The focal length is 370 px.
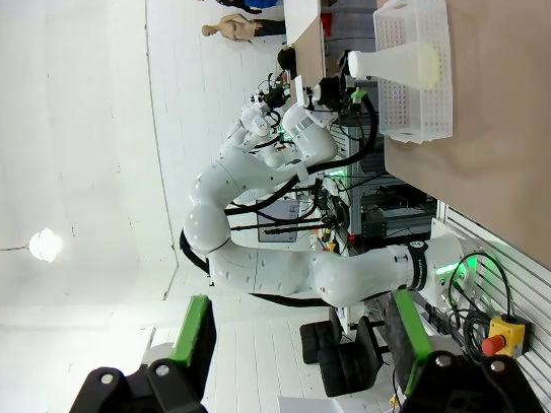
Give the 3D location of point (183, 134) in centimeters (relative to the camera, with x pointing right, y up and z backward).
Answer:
(-110.2, 85.8, -425.4)

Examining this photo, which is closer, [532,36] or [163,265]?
[532,36]

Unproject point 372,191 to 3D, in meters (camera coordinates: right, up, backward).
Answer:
(0.608, 0.096, -2.253)

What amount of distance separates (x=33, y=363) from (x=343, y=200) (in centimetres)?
355.1

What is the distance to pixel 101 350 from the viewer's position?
336.5 centimetres

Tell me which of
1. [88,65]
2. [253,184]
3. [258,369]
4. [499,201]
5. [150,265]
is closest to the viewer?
[499,201]

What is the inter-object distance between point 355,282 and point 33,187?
15.899 feet

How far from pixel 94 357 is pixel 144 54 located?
11.209ft

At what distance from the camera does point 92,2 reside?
3.620 meters

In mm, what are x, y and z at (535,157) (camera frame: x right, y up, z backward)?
(360, 69, -420)

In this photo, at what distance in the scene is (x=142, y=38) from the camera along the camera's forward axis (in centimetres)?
384.3

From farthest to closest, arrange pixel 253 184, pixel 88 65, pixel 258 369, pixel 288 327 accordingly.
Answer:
1. pixel 88 65
2. pixel 288 327
3. pixel 258 369
4. pixel 253 184

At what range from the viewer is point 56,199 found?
4292 mm

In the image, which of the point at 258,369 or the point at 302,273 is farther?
the point at 258,369

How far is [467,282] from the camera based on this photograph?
0.819m

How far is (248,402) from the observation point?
2659 millimetres

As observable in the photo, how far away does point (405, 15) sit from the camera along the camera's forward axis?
711mm

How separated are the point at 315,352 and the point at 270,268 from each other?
2403mm

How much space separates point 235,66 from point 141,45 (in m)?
1.169

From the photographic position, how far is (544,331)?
21.66 inches

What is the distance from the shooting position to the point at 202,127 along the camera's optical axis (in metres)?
4.253

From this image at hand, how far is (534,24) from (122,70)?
14.423ft

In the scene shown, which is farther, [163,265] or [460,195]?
[163,265]
